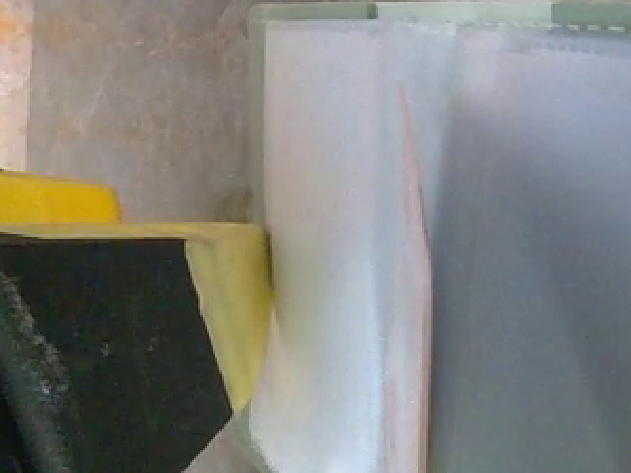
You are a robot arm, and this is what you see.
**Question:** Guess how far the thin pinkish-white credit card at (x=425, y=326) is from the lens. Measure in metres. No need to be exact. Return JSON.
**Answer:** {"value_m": 0.13}

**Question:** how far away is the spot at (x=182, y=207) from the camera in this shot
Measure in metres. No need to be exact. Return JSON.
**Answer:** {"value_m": 0.26}

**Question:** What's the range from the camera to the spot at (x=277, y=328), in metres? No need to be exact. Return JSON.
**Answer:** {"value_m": 0.18}

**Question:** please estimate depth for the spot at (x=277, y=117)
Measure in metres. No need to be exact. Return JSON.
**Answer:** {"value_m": 0.18}

